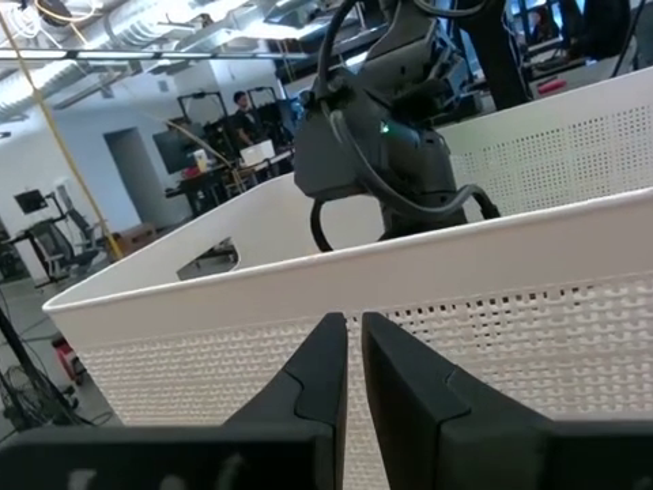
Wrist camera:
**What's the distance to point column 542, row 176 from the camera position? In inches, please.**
14.8 in

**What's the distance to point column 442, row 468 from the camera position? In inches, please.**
2.3 in

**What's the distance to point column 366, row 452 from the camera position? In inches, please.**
7.1 in

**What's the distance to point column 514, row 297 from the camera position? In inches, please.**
5.3 in

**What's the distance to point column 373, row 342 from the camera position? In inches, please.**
3.5 in

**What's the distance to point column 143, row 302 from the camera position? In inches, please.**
7.3 in

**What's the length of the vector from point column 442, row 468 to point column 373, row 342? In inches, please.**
1.3 in

